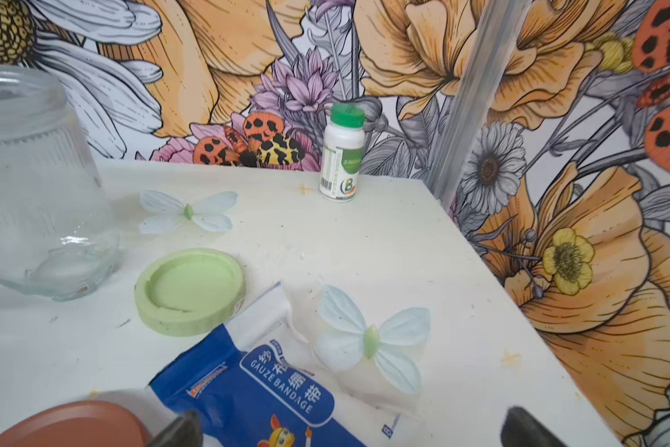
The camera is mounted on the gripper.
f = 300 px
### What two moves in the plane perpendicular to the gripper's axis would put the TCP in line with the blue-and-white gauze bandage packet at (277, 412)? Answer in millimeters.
Left: 42 mm / down: 61 mm.

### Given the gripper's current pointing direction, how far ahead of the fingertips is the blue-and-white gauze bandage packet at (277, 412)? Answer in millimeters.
49 mm.

